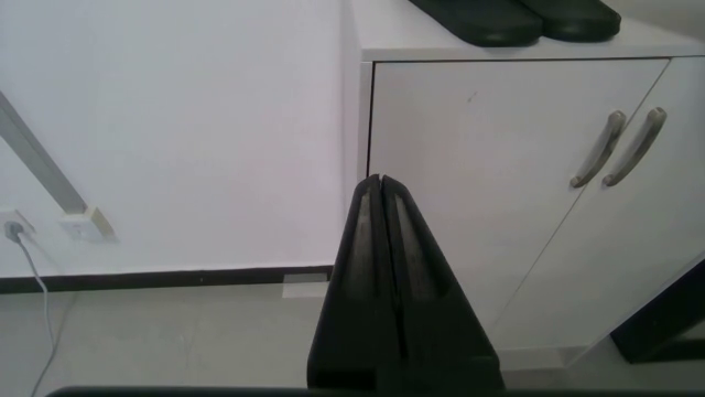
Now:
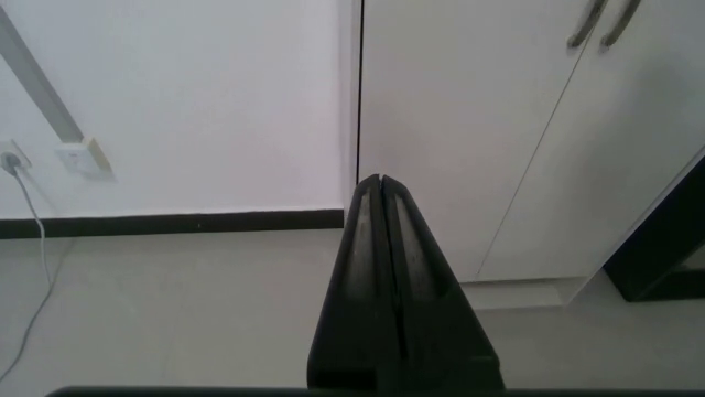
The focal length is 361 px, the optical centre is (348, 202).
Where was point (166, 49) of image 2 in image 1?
[168, 131]
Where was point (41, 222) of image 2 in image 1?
[42, 280]
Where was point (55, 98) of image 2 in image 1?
[57, 175]
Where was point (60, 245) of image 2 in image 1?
[62, 299]
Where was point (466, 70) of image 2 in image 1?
[470, 205]
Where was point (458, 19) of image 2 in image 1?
[463, 169]
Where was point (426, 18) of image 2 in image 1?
[431, 170]
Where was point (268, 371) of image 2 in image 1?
out of view
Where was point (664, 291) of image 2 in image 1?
[664, 355]
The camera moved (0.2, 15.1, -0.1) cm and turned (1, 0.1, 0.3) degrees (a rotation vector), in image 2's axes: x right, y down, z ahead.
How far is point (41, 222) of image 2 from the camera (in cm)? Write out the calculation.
Same point in image 1: (42, 280)
Lens distortion: small
Without the rotation = (42, 280) rotated by (-1, -0.1, -0.3) degrees = (40, 288)
Parallax in y = 288 - 222 = 66 px
Pixels from centre = 288 - 202 = 86 px
Depth = (focal length * move down - pixels from centre * move ahead) / parallax = (361 * 15.1 - 86 * (-0.1)) / 66 = (5451.1 - (-8.6)) / 66 = 5459.7 / 66 = 82.7 cm
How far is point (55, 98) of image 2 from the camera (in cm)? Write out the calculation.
Same point in image 1: (57, 175)
Lens distortion: small
Without the rotation = (57, 175) rotated by (-1, -0.1, -0.3) degrees = (56, 183)
Parallax in y = 183 - 98 = 85 px
Pixels from centre = 183 - 202 = -19 px
Depth = (focal length * move down - pixels from centre * move ahead) / parallax = (361 * 15.1 - (-19) * (-0.1)) / 85 = (5451.1 - 1.9) / 85 = 5449.2 / 85 = 64.1 cm
